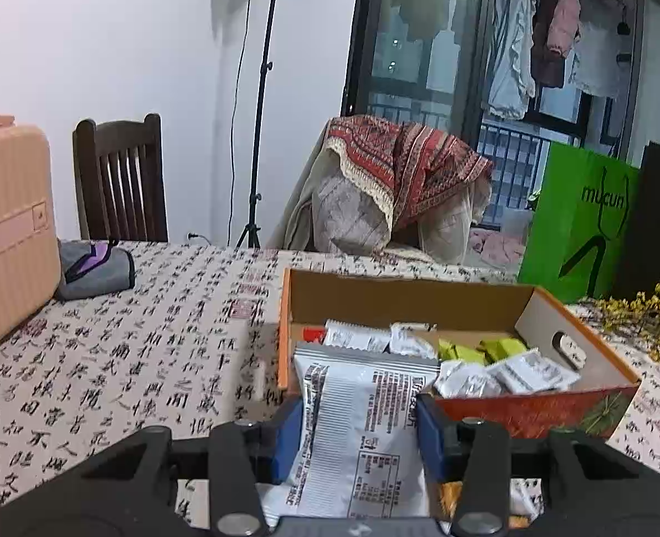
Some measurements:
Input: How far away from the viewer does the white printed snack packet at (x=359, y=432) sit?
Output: 5.7 inches
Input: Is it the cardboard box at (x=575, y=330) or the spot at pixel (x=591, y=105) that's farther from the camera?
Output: The spot at pixel (x=591, y=105)
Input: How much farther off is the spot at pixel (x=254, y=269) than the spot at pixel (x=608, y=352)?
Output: 11.6 inches
